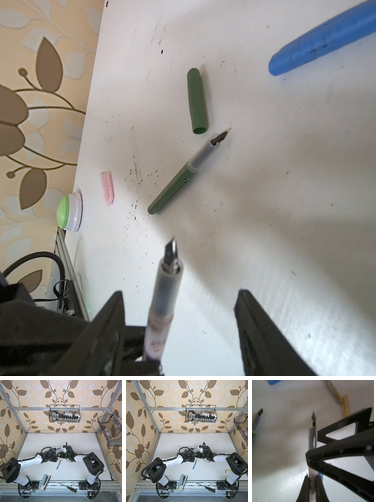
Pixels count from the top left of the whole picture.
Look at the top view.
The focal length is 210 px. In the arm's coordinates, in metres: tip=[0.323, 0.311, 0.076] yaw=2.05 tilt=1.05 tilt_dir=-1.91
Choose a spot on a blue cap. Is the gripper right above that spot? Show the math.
Blue cap: pixel (335, 35)
Where the gripper would land: (178, 302)
Error right in the image ≈ 0.062 m
Error up in the image ≈ 0.120 m
Image right, in the arm's axes = (cos(yaw), sin(yaw)) = (cos(2.05), sin(2.05)) = (-0.461, 0.887)
Image up, in the arm's axes = (-sin(yaw), cos(yaw)) = (-0.887, -0.461)
Move = error right × image right + error up × image up = 0.062 × (-0.461, 0.887) + 0.120 × (-0.887, -0.461) = (-0.135, 0.000) m
Target = tip + move = (0.323, 0.311) + (-0.135, 0.000) = (0.188, 0.311) m
Distance to move = √((-0.135)² + 0.000²) = 0.135 m
Lined up (within 0.02 m)? 0.135 ≥ 0.02, so no
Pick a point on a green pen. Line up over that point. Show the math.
Green pen: pixel (182, 176)
Where the gripper would land: (178, 302)
Error right in the image ≈ -0.061 m
Error up in the image ≈ 0.076 m
Image right, in the arm's axes = (cos(yaw), sin(yaw)) = (cos(2.05), sin(2.05)) = (-0.461, 0.887)
Image up, in the arm's axes = (-sin(yaw), cos(yaw)) = (-0.887, -0.461)
Move = error right × image right + error up × image up = -0.061 × (-0.461, 0.887) + 0.076 × (-0.887, -0.461) = (-0.039, -0.089) m
Target = tip + move = (0.323, 0.311) + (-0.039, -0.089) = (0.284, 0.222) m
Distance to move = √((-0.039)² + (-0.089)²) = 0.097 m
Already lined up (within 0.02 m)? 0.097 ≥ 0.02, so no
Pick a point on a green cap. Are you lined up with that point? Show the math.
Green cap: pixel (196, 101)
Where the gripper would land: (178, 302)
Error right in the image ≈ -0.039 m, ignoring height (the point only appears right of the landing spot because of the viewpoint)
Error up in the image ≈ 0.135 m
Image right, in the arm's axes = (cos(yaw), sin(yaw)) = (cos(2.05), sin(2.05)) = (-0.461, 0.887)
Image up, in the arm's axes = (-sin(yaw), cos(yaw)) = (-0.887, -0.461)
Move = error right × image right + error up × image up = -0.039 × (-0.461, 0.887) + 0.135 × (-0.887, -0.461) = (-0.102, -0.097) m
Target = tip + move = (0.323, 0.311) + (-0.102, -0.097) = (0.221, 0.214) m
Distance to move = √((-0.102)² + (-0.097)²) = 0.141 m
Lined up (within 0.02 m)? 0.141 ≥ 0.02, so no
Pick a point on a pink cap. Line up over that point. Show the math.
Pink cap: pixel (107, 188)
Where the gripper would land: (178, 302)
Error right in the image ≈ -0.266 m
Error up in the image ≈ 0.096 m
Image right, in the arm's axes = (cos(yaw), sin(yaw)) = (cos(2.05), sin(2.05)) = (-0.461, 0.887)
Image up, in the arm's axes = (-sin(yaw), cos(yaw)) = (-0.887, -0.461)
Move = error right × image right + error up × image up = -0.266 × (-0.461, 0.887) + 0.096 × (-0.887, -0.461) = (0.037, -0.280) m
Target = tip + move = (0.323, 0.311) + (0.037, -0.280) = (0.360, 0.031) m
Distance to move = √(0.037² + (-0.280)²) = 0.282 m
Already lined up (within 0.02 m)? 0.282 ≥ 0.02, so no
